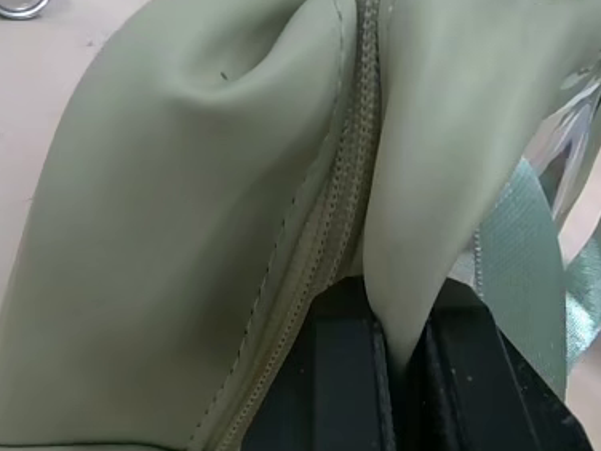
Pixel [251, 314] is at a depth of 98 mm.
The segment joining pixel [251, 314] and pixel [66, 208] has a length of 31 mm.
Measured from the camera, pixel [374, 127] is 88 mm away.
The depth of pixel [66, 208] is 90 mm.
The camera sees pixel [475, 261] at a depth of 101 mm.
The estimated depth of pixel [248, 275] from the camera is 96 mm.
